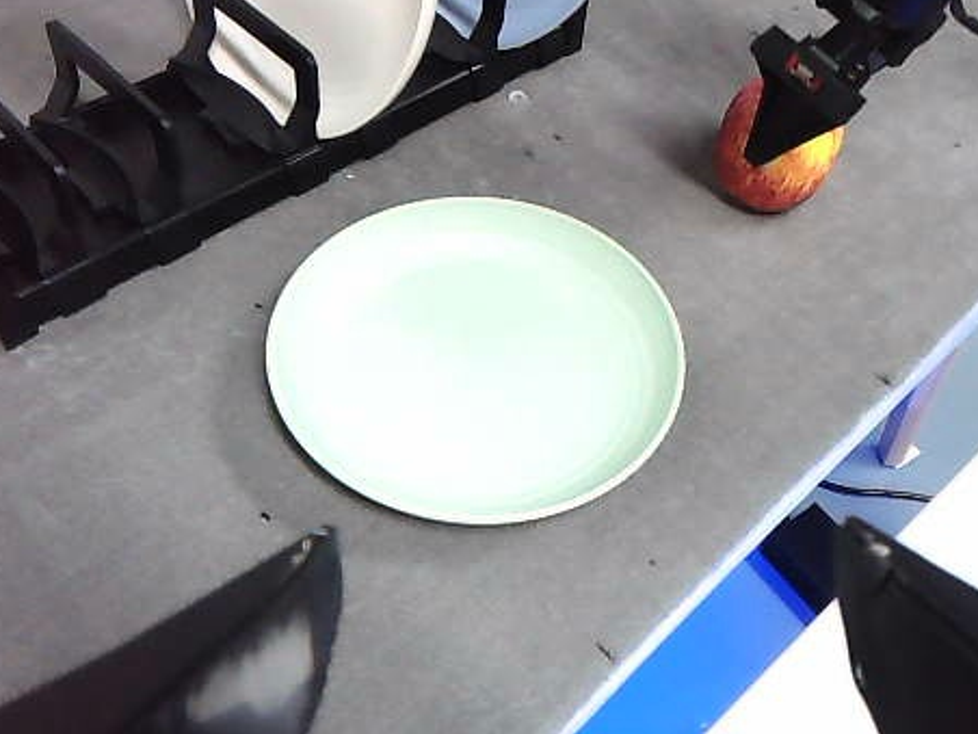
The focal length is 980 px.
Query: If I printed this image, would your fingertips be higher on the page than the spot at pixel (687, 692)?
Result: Yes
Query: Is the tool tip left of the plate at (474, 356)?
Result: No
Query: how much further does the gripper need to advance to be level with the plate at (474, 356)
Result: Roughly 35.0 centimetres
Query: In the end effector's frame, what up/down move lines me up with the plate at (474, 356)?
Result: Down 10.2 centimetres
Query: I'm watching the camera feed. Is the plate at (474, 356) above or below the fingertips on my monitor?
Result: Above
